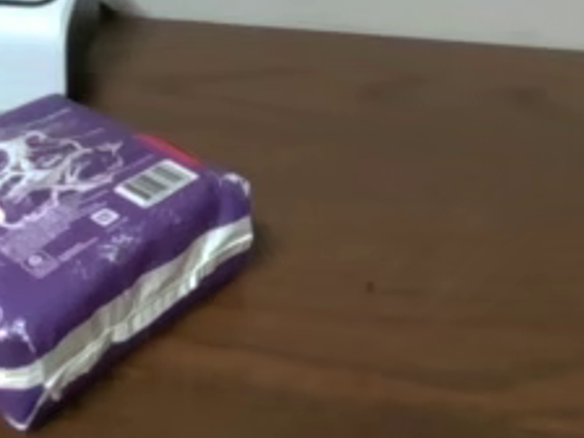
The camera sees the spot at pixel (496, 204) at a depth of 440 millimeters.
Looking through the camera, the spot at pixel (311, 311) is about 367 millimeters away.
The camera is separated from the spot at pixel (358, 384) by 335 millimeters.
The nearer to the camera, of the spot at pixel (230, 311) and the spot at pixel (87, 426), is the spot at pixel (87, 426).
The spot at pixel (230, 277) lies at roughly 380 millimeters from the camera.
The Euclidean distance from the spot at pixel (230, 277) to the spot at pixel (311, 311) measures 40 millimeters.
